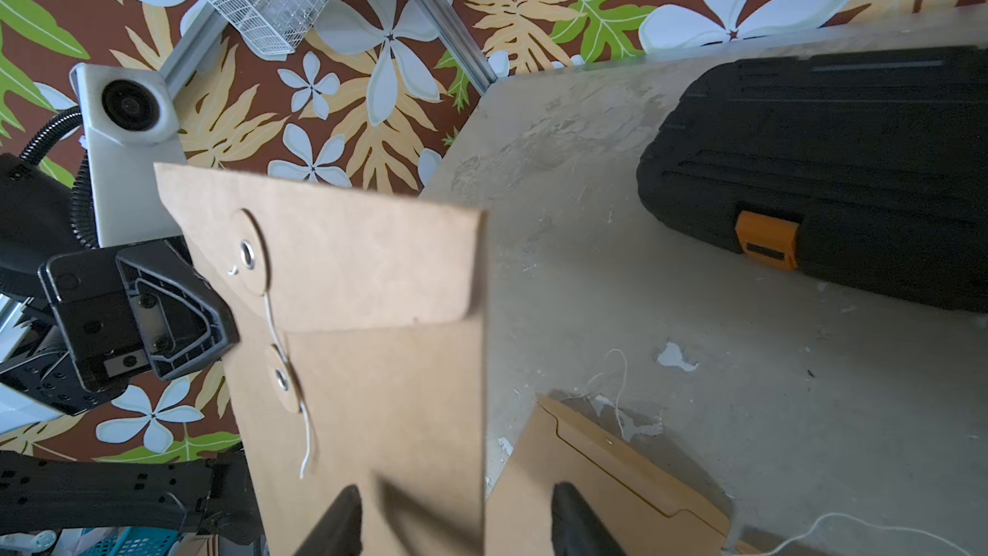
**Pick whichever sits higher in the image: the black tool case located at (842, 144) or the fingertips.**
the black tool case located at (842, 144)

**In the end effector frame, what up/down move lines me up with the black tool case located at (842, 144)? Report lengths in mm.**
up by 59

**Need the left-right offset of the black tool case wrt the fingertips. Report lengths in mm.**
right by 260

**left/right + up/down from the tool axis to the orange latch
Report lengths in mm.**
right by 225, up by 2

